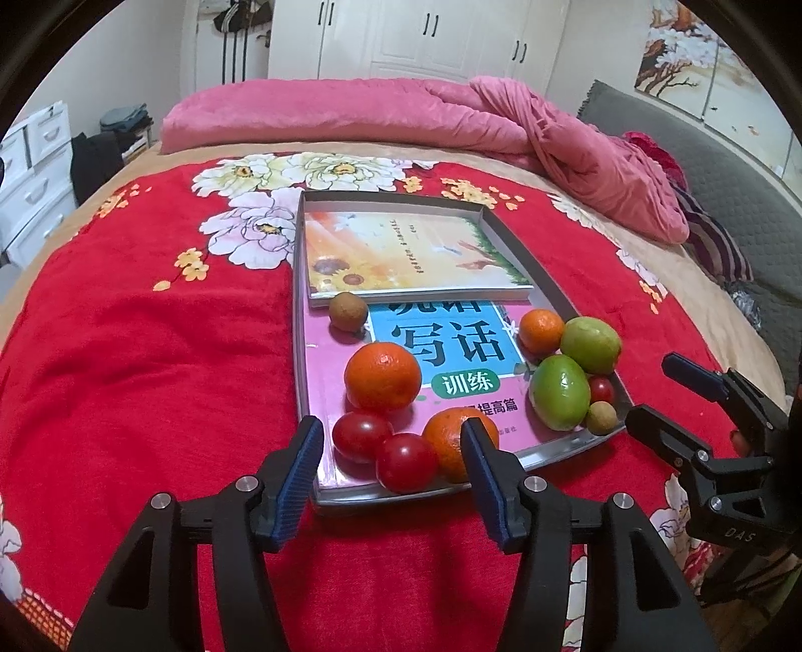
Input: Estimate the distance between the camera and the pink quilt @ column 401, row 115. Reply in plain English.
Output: Roughly 54.7 cm.
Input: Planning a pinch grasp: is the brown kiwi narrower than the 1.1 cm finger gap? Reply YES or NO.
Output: NO.
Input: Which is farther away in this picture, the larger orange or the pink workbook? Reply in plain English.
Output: The pink workbook, it's more distant.
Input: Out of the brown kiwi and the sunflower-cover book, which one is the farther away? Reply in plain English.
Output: The sunflower-cover book, it's more distant.
